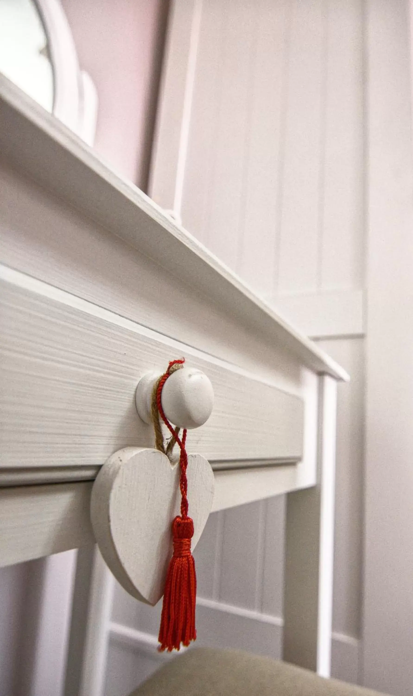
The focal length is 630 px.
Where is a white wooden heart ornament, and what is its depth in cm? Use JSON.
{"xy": [146, 515], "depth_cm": 31.8}
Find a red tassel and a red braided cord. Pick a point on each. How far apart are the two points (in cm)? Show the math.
Red tassel: pixel (181, 554), depth: about 32.8 cm
Red braided cord: pixel (177, 439), depth: about 33.4 cm
Difference across the image: about 5.9 cm
Depth difference = 33.4 - 32.8 = 0.6 cm
Distance = sqrt(difference across the image^2 + depth difference^2) = sqrt(5.9^2 + 0.6^2) = 5.9 cm
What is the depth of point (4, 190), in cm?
28.9
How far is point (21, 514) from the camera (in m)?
0.292
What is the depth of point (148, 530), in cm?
31.9
